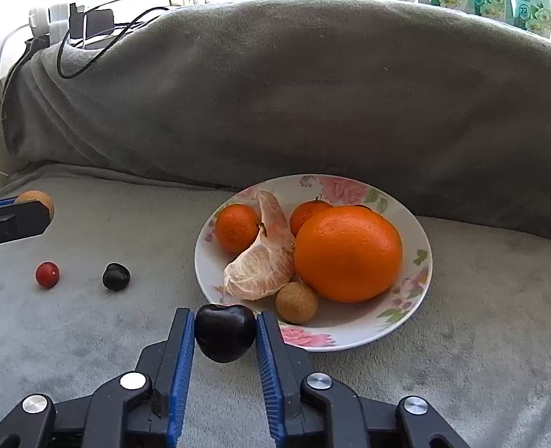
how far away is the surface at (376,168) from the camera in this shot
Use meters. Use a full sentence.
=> The surface at (376,168) sits 0.289m from the camera.
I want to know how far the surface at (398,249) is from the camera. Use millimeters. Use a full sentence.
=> The surface at (398,249) sits 202mm from the camera.
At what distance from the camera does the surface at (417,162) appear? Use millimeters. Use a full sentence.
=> Looking through the camera, the surface at (417,162) is about 271mm away.
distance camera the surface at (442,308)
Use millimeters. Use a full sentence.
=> The surface at (442,308) lies at roughly 220mm from the camera.
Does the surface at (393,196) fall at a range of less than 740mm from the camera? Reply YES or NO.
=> YES
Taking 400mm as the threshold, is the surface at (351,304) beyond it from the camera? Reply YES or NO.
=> NO
